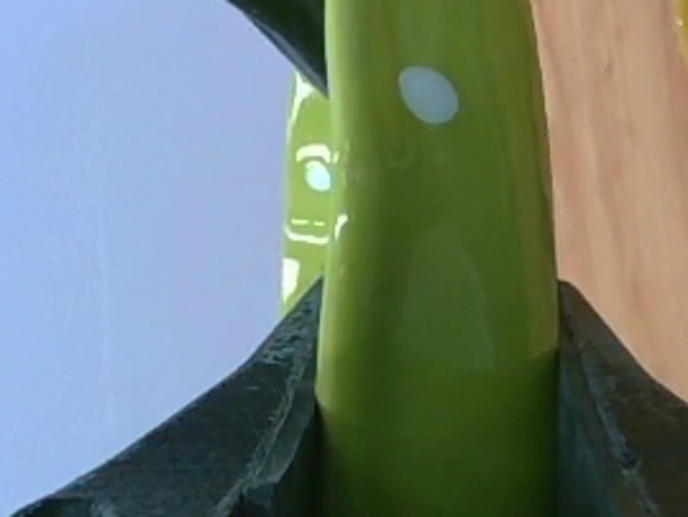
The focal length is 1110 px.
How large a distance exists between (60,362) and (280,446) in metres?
0.65

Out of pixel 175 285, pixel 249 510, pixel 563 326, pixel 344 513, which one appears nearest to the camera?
pixel 249 510

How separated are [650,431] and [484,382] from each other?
0.02m

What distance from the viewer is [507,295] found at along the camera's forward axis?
10.4cm

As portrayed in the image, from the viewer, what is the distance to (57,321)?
724 millimetres

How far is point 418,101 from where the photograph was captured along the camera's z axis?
10.7 cm

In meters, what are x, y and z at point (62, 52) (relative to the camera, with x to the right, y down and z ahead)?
(-0.187, -0.139, 0.756)

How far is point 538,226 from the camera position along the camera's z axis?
0.11m

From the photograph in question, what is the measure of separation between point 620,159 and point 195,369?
0.33 metres

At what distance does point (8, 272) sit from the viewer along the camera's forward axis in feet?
2.37

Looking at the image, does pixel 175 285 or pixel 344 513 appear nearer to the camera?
pixel 344 513

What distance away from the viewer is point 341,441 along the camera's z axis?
3.85 inches

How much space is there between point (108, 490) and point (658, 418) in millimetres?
45

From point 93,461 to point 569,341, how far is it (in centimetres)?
63.7

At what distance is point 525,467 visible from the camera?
10.2 centimetres

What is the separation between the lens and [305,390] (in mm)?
102

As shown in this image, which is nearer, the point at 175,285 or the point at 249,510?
the point at 249,510

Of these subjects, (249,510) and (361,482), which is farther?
(361,482)

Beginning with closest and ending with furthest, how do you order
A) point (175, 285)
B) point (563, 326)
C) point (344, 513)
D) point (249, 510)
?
point (249, 510) → point (344, 513) → point (563, 326) → point (175, 285)

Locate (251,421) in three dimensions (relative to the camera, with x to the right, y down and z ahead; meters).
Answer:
(-0.007, 0.013, 0.095)

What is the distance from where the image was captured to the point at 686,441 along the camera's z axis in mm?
88

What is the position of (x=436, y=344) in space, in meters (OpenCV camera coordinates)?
(0.009, 0.008, 0.101)

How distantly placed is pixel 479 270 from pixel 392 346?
0.036 ft
